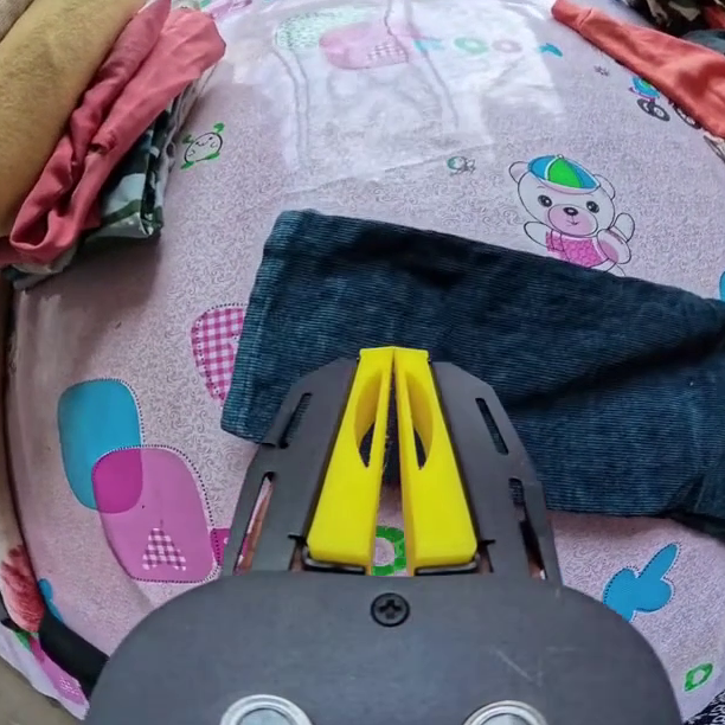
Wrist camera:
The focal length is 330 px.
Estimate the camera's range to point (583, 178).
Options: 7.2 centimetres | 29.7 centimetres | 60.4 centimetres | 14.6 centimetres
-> 29.7 centimetres
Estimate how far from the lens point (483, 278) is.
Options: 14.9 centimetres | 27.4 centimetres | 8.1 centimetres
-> 27.4 centimetres
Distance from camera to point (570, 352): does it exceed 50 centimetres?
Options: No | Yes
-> No
